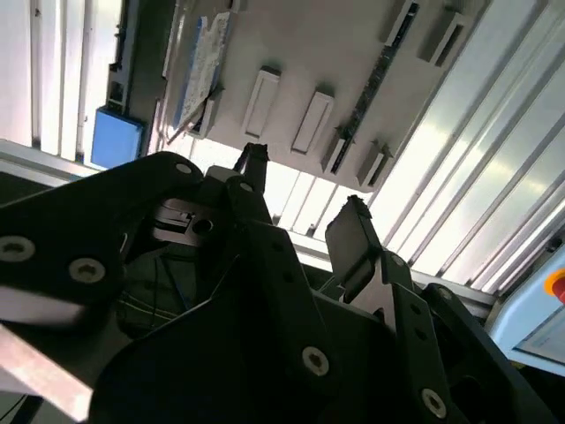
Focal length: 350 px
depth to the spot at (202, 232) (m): 0.11
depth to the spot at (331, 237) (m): 0.15
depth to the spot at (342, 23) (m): 0.26
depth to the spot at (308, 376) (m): 0.06
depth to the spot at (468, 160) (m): 0.32
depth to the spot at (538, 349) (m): 0.41
